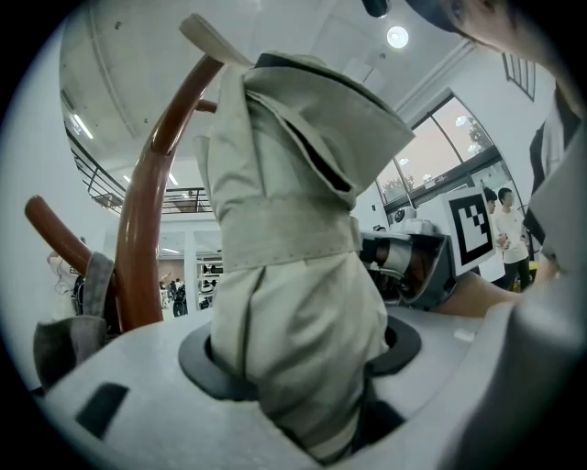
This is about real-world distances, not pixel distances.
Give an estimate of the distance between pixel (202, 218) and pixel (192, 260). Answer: 1.00 m
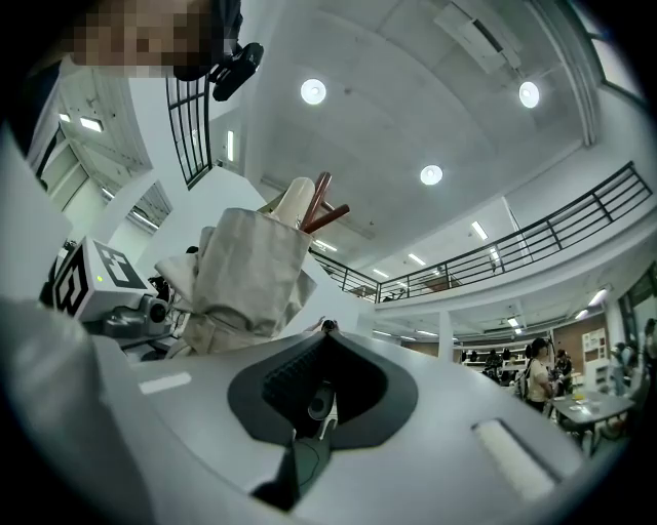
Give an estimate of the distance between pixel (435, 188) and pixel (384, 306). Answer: 3.63 m
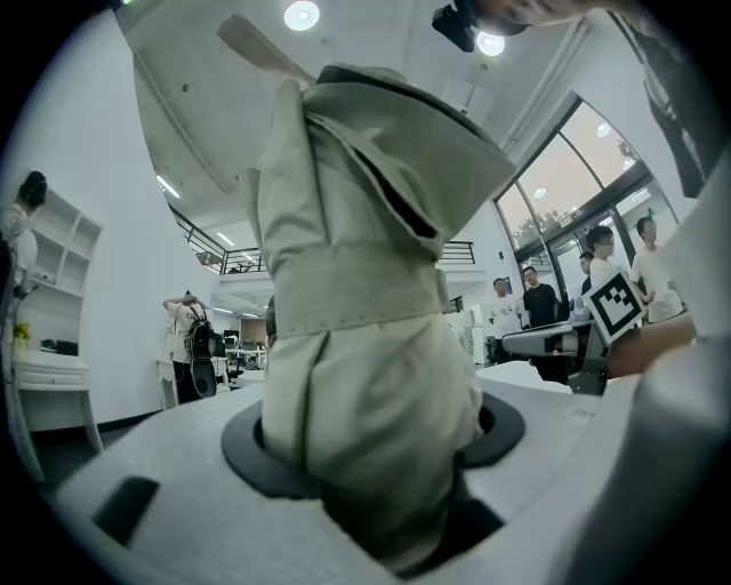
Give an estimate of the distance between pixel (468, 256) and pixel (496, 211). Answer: 1.61 m
